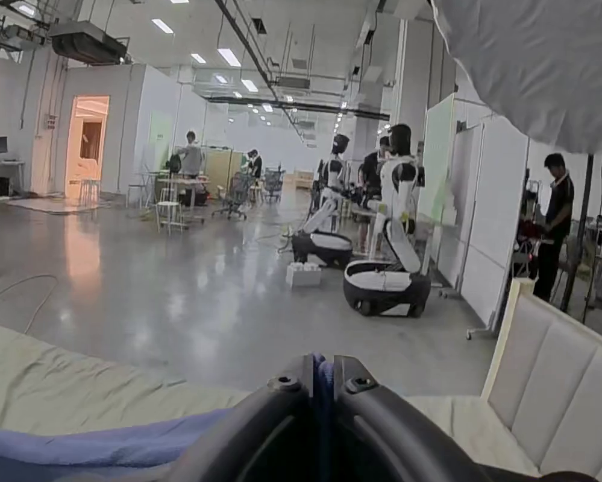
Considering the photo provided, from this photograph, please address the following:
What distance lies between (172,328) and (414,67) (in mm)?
5487

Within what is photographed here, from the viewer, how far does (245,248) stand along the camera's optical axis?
14.975 ft

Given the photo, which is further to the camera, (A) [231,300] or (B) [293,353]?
(A) [231,300]

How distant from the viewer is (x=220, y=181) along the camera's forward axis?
262.08 inches

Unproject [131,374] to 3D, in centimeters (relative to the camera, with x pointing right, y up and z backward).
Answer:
(-50.2, -39.7, -89.3)

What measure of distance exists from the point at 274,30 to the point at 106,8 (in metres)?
3.880

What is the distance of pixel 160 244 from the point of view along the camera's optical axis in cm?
426.2

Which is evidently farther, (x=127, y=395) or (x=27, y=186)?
(x=27, y=186)

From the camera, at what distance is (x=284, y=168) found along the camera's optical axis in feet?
23.416

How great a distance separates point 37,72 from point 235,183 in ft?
16.771

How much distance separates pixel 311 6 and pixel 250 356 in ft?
22.630

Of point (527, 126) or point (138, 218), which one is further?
point (138, 218)

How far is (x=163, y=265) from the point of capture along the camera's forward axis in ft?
11.578

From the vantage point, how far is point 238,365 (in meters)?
1.892

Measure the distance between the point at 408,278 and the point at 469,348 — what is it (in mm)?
747

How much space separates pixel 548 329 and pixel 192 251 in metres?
4.009

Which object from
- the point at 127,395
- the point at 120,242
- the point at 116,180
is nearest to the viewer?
the point at 127,395

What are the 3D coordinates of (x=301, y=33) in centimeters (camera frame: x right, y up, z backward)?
(-4.9, 475.2, -692.1)

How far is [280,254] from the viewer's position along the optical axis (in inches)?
174.36

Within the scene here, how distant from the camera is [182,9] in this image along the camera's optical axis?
18.842 feet

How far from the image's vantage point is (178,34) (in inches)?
255.56

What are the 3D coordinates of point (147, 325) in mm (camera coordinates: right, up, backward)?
(-1060, -592, -2191)

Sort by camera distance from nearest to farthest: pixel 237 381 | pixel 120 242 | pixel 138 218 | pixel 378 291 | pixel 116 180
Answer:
pixel 237 381 → pixel 378 291 → pixel 120 242 → pixel 138 218 → pixel 116 180
